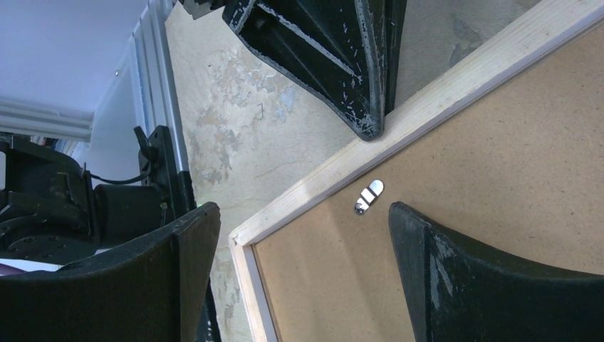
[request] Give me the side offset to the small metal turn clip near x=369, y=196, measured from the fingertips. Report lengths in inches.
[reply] right by 1.3 inches
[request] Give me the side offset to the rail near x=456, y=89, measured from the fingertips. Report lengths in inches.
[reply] right by 2.5 inches
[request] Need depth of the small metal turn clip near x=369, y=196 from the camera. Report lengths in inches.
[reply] 6.4 inches
